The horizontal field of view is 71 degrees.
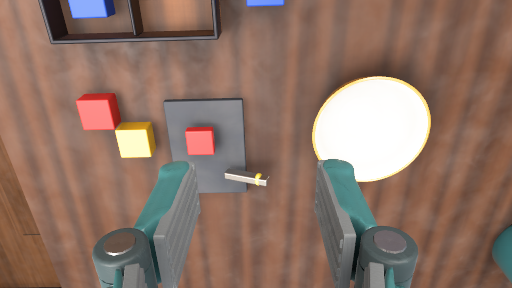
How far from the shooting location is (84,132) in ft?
1.568

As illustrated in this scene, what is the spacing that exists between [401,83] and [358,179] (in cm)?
12.8

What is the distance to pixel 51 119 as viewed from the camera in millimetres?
470

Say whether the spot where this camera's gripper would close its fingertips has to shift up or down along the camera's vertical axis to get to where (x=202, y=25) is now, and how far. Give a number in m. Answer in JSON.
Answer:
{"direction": "up", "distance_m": 0.157}

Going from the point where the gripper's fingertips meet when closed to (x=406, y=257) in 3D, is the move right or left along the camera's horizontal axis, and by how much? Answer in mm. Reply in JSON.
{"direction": "right", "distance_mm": 39}

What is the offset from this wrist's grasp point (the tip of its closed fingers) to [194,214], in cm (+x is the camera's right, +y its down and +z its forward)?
(-2.4, 0.5, 0.7)

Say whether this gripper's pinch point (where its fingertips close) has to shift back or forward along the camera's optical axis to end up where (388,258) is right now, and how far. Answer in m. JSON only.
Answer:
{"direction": "back", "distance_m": 0.043}

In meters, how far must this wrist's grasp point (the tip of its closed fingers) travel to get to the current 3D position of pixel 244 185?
0.370

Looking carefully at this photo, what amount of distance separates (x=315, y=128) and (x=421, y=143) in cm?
12.9

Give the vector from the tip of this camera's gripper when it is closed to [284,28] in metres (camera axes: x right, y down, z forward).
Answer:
(0.033, -0.156, 0.278)

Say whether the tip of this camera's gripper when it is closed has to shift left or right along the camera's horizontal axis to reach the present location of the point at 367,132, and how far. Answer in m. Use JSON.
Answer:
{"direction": "right", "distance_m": 0.145}

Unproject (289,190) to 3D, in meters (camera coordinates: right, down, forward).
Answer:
(0.048, 0.067, 0.518)

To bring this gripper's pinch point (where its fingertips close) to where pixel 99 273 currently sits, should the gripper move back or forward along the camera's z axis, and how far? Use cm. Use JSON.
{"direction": "back", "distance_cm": 3.9}

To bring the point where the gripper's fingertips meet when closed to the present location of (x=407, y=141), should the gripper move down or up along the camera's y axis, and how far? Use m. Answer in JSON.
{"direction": "up", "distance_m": 0.026}

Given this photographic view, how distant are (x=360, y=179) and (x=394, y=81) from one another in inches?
5.06

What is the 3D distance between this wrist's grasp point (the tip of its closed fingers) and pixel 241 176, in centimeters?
33.2

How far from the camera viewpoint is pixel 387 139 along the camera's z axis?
0.462 meters

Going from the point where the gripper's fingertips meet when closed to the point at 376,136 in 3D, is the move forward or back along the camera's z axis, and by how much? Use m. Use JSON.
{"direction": "forward", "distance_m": 0.331}

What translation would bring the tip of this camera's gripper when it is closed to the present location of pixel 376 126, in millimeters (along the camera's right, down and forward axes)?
(155, -46, 327)

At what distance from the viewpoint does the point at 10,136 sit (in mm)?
482
